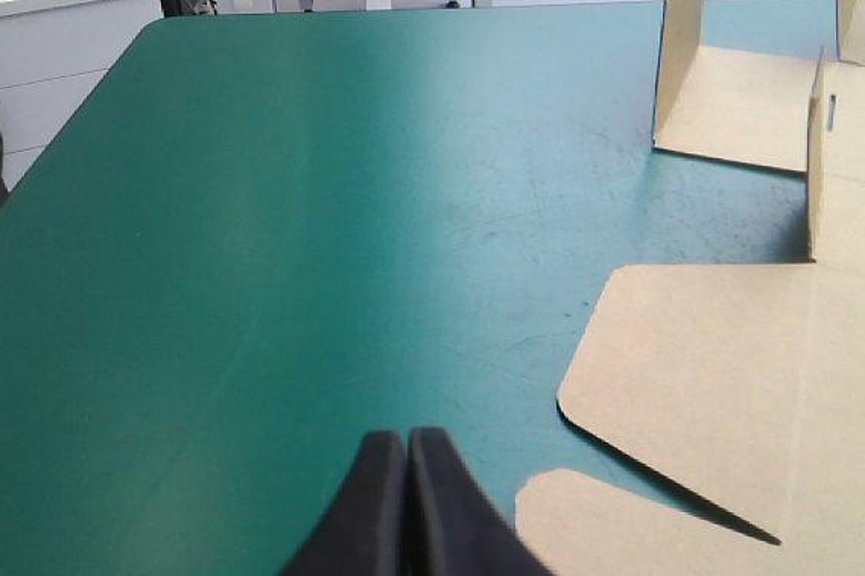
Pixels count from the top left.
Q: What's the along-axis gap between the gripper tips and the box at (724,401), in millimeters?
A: 207 mm
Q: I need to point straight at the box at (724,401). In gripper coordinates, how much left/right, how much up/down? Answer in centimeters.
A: Right 15.1 cm, down 10.2 cm
